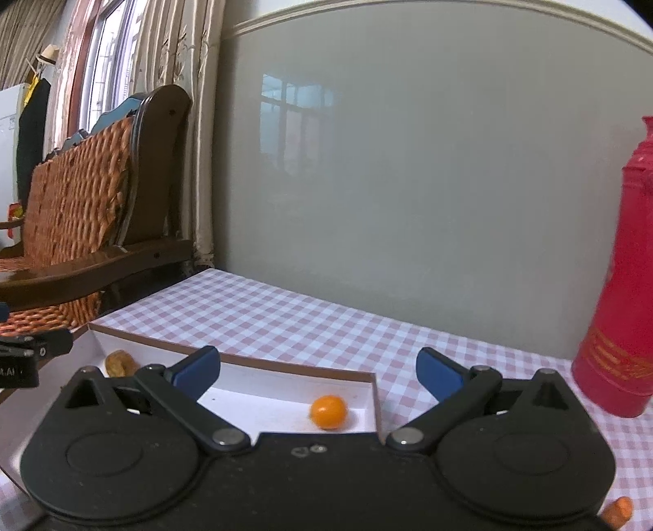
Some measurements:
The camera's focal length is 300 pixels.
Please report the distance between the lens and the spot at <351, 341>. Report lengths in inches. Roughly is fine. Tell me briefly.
Looks like 16 inches.

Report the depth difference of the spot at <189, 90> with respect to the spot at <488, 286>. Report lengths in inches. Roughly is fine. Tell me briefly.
Roughly 5 inches farther from the camera.

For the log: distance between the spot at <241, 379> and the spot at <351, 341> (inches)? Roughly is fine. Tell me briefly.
Around 7 inches, point to point.

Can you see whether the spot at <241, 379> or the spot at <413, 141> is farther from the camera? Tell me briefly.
The spot at <413, 141> is further away.

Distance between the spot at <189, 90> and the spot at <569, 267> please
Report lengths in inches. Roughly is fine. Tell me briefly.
It comes to 31 inches.

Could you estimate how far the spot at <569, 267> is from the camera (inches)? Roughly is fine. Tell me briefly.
Close to 13 inches.

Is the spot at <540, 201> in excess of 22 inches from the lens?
no

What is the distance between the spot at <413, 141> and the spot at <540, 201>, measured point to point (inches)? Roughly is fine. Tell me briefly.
About 8 inches.

